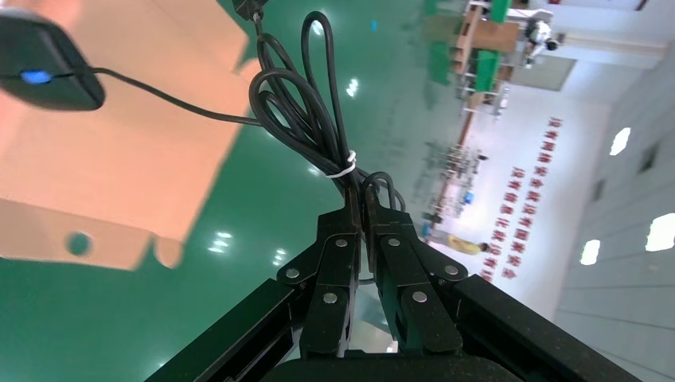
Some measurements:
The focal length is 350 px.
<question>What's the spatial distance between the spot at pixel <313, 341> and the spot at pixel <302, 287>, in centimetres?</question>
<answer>2.3</answer>
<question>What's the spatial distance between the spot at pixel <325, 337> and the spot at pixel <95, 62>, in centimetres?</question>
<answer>34.8</answer>
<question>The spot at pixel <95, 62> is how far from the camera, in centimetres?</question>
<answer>30.7</answer>
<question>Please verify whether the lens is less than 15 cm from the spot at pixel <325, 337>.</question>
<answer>yes</answer>
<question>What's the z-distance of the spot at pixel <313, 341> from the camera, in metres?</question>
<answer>0.078</answer>
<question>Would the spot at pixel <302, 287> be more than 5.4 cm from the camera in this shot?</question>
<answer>yes</answer>
